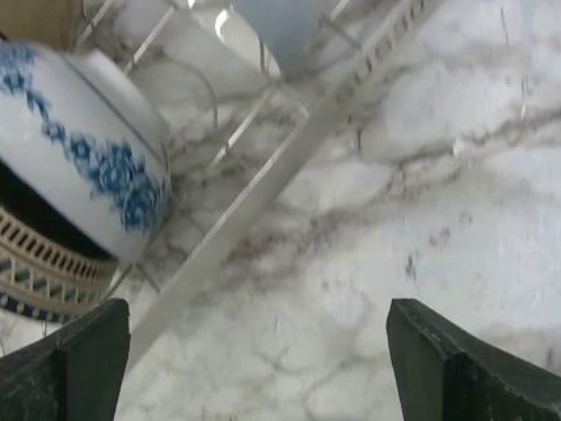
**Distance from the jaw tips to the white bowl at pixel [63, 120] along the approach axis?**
3 inches or so.

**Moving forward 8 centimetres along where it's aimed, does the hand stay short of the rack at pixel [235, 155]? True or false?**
true

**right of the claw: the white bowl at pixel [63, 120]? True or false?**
false

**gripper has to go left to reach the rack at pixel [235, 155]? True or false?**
true

